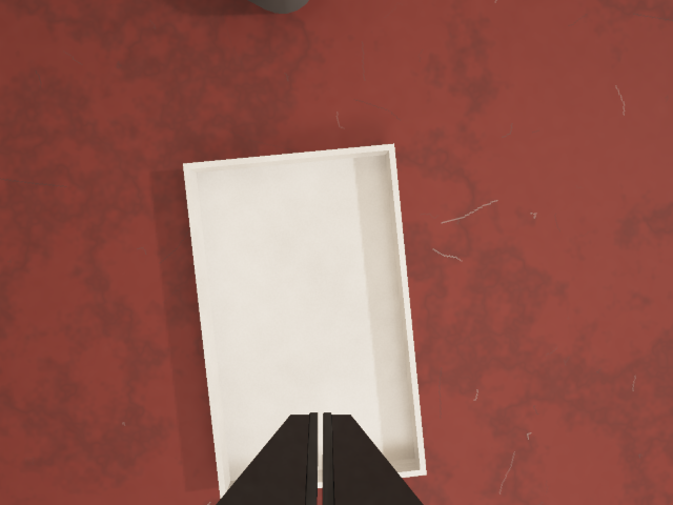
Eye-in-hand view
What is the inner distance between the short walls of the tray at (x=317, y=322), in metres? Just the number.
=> 0.14
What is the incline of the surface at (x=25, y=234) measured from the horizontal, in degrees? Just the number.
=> 0
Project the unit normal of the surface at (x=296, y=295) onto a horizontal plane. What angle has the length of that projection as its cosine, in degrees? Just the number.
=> 90
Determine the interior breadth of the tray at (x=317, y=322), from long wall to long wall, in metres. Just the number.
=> 0.09
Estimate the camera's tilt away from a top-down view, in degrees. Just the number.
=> 3
